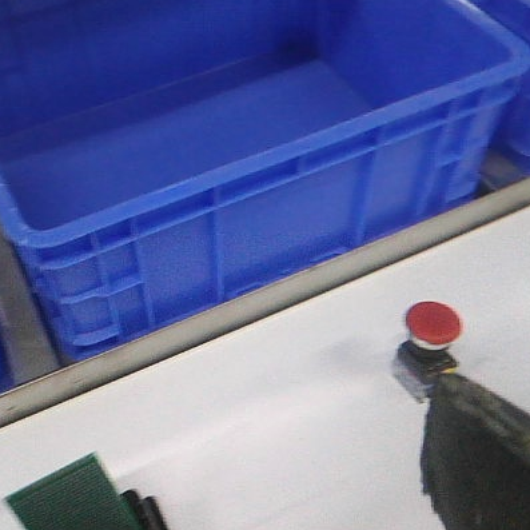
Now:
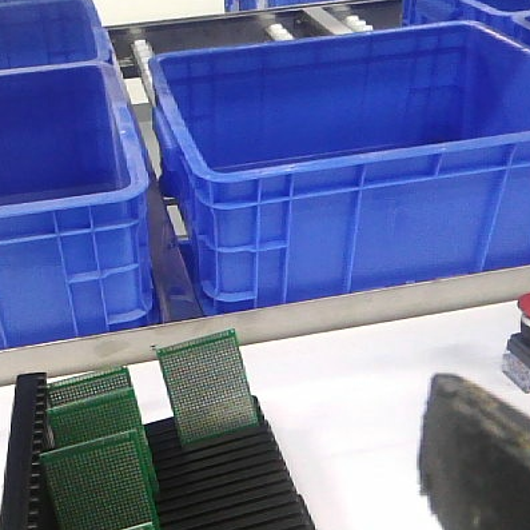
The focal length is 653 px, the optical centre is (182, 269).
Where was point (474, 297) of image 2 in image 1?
[353, 267]
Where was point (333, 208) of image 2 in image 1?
[188, 230]
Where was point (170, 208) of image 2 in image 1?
hidden
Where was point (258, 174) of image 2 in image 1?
[89, 226]
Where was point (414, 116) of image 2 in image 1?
[266, 25]
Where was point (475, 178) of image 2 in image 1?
[345, 160]
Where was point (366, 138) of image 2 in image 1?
[215, 58]
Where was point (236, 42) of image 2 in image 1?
out of view
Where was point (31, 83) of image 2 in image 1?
out of view
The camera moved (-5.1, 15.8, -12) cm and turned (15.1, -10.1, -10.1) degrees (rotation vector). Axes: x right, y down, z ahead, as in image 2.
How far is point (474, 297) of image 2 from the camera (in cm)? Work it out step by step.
In image 1: (353, 267)
Lens distortion: small
Without the rotation = (353, 267) rotated by (-15.1, 10.1, 10.1) degrees = (475, 494)
Disparity in y = 494 - 297 = 197 px
Pixels from centre = 494 - 269 = 225 px
Depth = (focal length * move down - pixels from centre * move ahead) / disparity = (653 * 15.8 - 225 * (-12)) / 197 = (10317.4 - (-2700)) / 197 = 13017.4 / 197 = 66.1 cm
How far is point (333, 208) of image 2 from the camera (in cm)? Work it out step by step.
In image 1: (188, 230)
Lens distortion: small
Without the rotation = (188, 230) rotated by (-15.1, 10.1, 10.1) degrees = (297, 417)
Disparity in y = 417 - 208 = 209 px
Pixels from centre = 417 - 269 = 148 px
Depth = (focal length * move down - pixels from centre * move ahead) / disparity = (653 * 15.8 - 148 * (-12)) / 209 = (10317.4 - (-1776)) / 209 = 12093.4 / 209 = 57.9 cm
